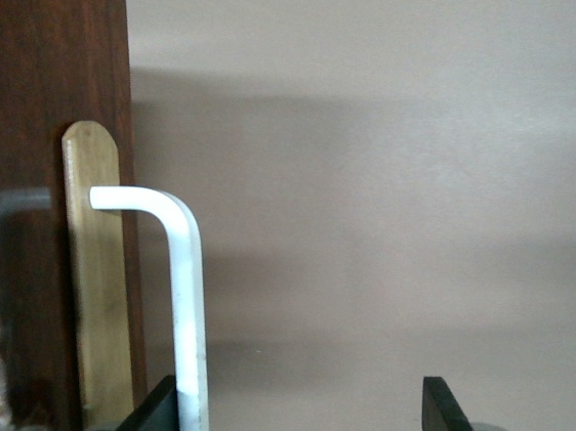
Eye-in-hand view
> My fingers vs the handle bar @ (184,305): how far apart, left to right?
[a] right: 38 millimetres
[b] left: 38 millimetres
b
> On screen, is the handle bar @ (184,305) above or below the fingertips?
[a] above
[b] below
a
